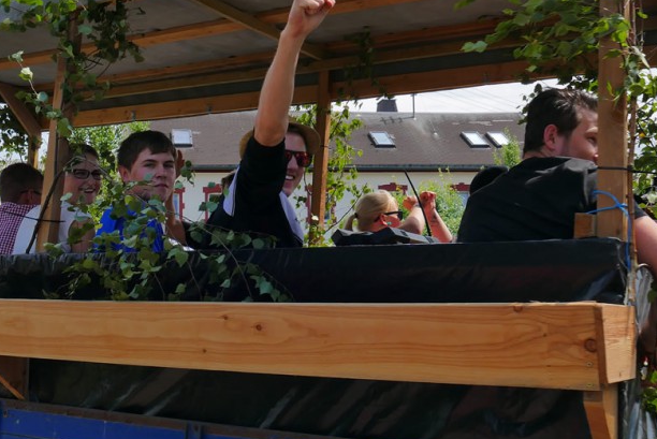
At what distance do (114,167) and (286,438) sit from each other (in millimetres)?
1838

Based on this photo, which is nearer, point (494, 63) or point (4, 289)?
point (4, 289)

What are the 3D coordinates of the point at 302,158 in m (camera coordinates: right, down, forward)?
(-0.11, -0.27, 3.76)

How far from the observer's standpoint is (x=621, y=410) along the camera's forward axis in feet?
6.61

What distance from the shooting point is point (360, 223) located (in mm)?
4958

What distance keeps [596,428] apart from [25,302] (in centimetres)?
179

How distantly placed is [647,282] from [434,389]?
2.10 ft

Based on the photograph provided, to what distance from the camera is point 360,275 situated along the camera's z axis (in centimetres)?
233

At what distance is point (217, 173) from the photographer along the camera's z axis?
1183 inches

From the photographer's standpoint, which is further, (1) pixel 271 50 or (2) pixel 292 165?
(1) pixel 271 50

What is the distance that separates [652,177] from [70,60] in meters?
2.14

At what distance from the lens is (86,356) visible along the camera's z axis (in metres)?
2.61

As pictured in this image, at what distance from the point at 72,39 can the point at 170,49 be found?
172 centimetres

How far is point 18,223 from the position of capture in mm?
4262

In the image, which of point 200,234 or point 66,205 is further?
point 66,205

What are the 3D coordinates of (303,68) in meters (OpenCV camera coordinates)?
(-0.15, -0.92, 5.22)

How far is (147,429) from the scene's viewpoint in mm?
2648

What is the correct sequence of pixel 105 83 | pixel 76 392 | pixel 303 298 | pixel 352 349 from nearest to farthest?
pixel 352 349 < pixel 303 298 < pixel 76 392 < pixel 105 83

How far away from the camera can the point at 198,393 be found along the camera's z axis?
8.59 ft

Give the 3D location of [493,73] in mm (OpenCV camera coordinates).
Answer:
(913, -808, 4708)

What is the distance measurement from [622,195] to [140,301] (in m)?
1.44

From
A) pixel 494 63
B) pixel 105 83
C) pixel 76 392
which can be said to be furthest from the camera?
pixel 494 63

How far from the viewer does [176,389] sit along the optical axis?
2.66 metres
